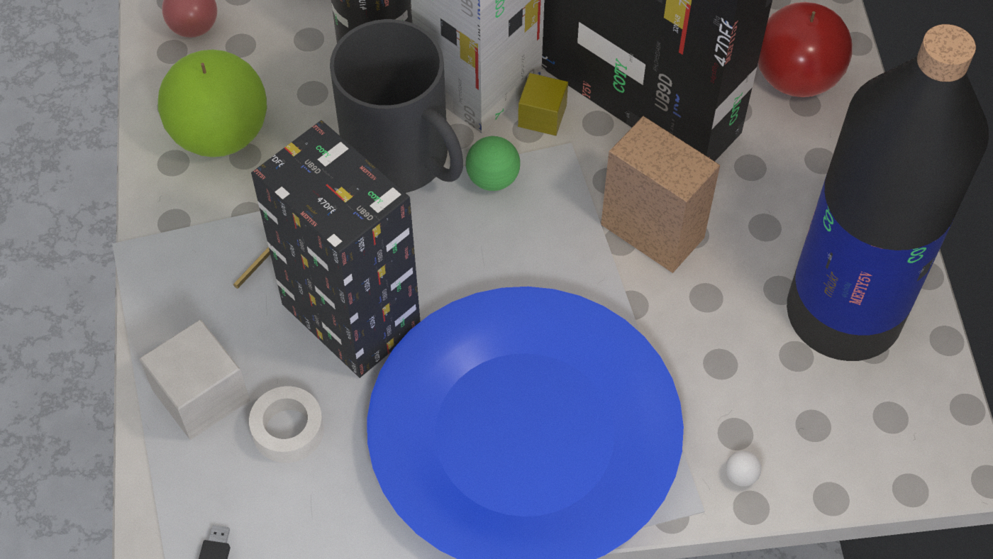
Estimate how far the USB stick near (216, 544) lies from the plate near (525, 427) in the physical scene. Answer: 23.1 centimeters
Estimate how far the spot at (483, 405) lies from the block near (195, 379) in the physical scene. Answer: 20.6 centimeters
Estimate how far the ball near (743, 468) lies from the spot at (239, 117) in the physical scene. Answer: 46.3 centimeters
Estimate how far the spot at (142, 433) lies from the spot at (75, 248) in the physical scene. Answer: 105.3 centimeters
